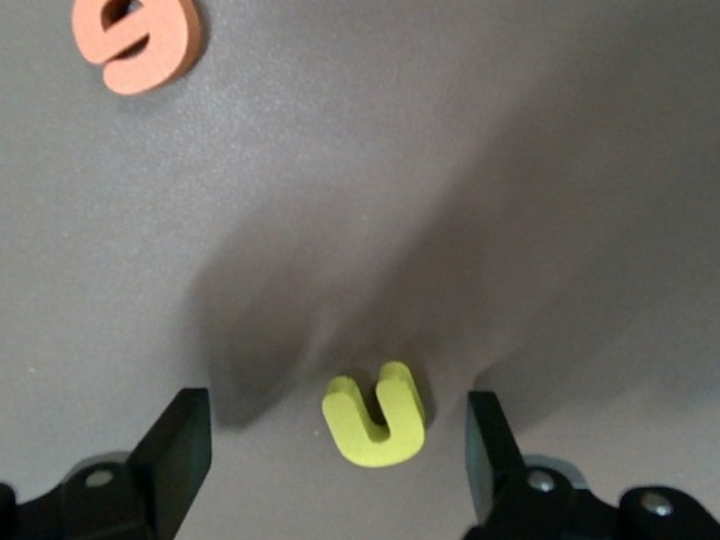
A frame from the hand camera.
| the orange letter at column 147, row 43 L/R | left |
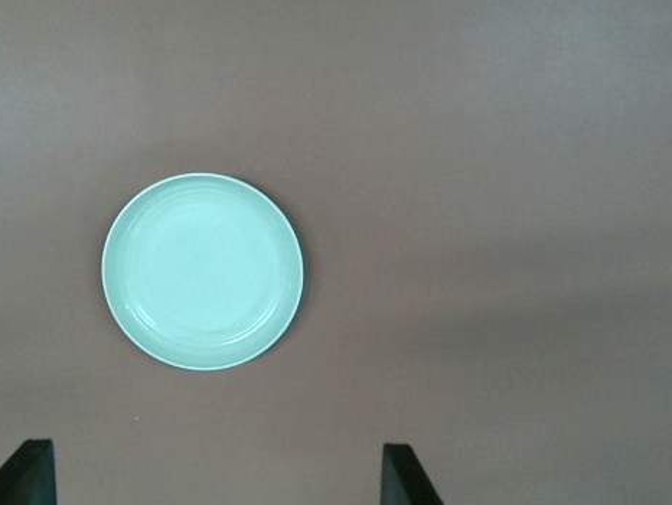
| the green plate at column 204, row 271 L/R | left |
